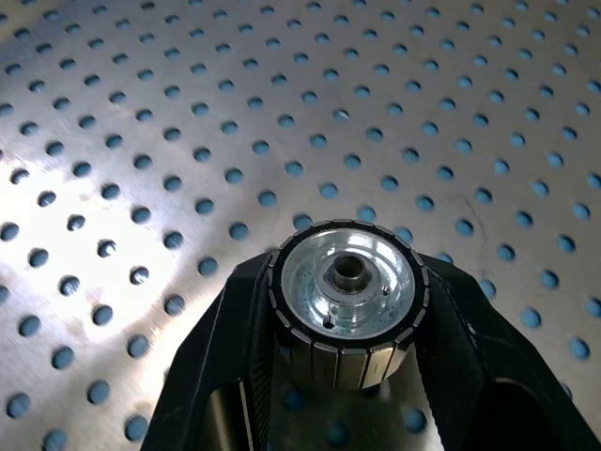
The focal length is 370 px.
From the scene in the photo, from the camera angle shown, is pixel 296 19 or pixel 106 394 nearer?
pixel 106 394

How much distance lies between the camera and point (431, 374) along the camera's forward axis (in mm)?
81

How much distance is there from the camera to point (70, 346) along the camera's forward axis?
11.3cm

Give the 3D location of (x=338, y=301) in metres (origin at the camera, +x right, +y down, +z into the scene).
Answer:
(0.010, 0.016, 0.082)

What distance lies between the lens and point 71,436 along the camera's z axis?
0.103 meters

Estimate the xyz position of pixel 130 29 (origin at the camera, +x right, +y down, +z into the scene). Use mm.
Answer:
(-80, -98, 178)

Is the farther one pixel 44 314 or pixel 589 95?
pixel 589 95

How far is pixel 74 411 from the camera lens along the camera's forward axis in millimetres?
106

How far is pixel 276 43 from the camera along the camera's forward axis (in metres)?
0.174

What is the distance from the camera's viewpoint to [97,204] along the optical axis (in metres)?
0.136

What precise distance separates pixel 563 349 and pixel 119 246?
0.491 ft

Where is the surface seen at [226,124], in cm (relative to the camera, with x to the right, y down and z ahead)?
(-2.8, -4.3, 15.3)

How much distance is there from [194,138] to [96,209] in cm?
4.6

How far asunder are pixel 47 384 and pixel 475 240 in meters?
0.145

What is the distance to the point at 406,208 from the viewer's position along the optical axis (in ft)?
0.446

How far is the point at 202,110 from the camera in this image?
0.157 metres

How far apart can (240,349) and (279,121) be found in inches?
4.37

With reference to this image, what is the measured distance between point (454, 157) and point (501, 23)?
92mm

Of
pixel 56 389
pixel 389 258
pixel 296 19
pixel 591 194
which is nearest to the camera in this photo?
pixel 389 258

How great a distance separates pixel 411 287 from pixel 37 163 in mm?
148

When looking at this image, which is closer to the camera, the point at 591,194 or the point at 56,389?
the point at 56,389

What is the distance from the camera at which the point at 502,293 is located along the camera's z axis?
122 mm

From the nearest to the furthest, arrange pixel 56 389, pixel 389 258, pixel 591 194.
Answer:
1. pixel 389 258
2. pixel 56 389
3. pixel 591 194
